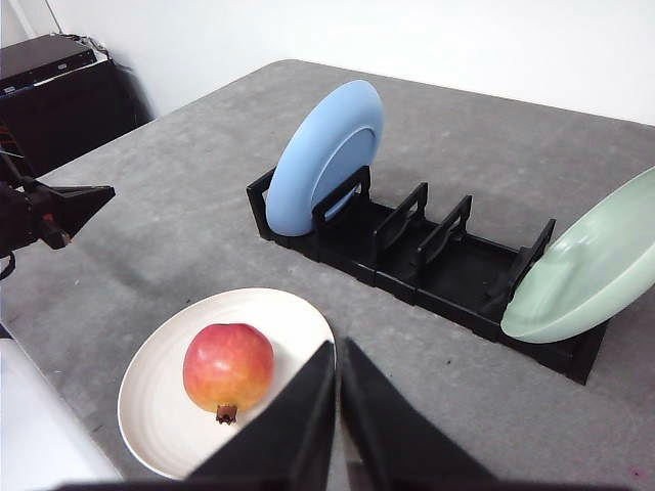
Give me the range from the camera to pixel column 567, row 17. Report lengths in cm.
Roughly 68.2 cm
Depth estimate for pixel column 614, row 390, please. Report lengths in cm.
Roughly 39.5 cm
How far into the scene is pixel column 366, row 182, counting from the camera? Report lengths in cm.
Roughly 58.8 cm
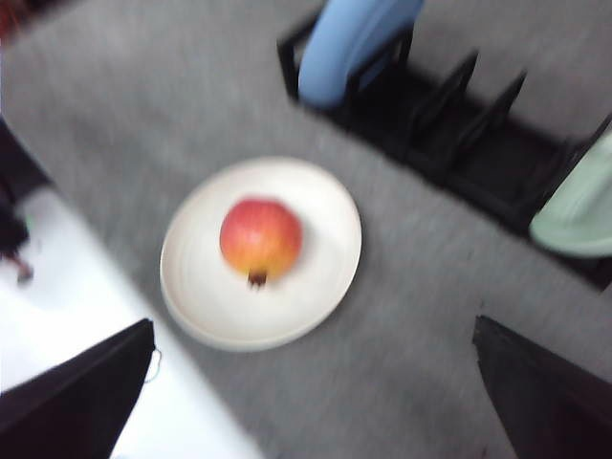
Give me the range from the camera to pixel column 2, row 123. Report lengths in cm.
Roughly 60.9 cm
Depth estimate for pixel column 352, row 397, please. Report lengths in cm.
Roughly 36.7 cm
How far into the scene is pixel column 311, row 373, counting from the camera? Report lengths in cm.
Roughly 38.2 cm
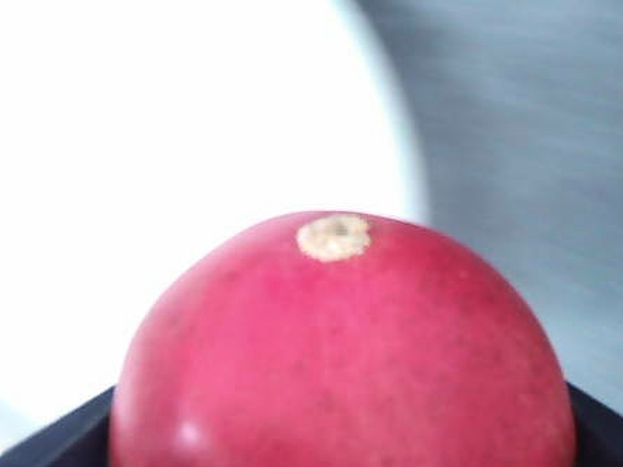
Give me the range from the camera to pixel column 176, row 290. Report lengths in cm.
Roughly 10.5 cm
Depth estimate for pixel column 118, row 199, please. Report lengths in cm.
Roughly 22.4 cm
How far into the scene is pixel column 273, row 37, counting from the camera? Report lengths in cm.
Roughly 19.5 cm
